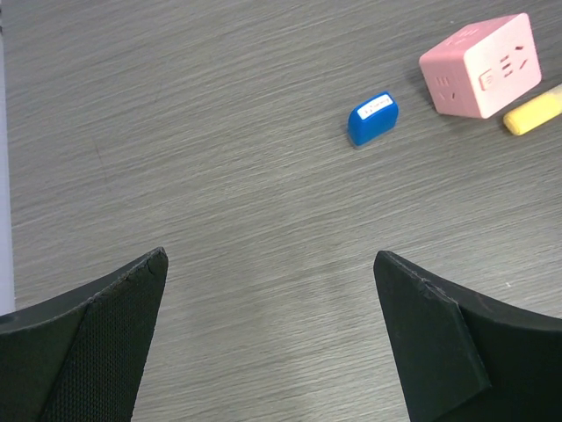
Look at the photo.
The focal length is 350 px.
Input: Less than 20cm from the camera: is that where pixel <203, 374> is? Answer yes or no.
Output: No
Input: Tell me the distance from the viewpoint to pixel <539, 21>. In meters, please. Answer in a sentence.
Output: Seen from the camera, pixel <539, 21> lies at a depth of 0.34m.
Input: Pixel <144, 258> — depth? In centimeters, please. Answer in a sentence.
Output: The distance from the camera to pixel <144, 258> is 13cm.
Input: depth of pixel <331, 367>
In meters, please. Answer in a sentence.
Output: Pixel <331, 367> lies at roughly 0.30m from the camera.
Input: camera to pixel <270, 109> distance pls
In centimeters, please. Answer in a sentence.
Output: The z-distance from the camera to pixel <270, 109> is 36cm.
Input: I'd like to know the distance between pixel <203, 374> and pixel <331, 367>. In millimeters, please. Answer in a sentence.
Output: The Euclidean distance from pixel <203, 374> to pixel <331, 367> measures 116mm.
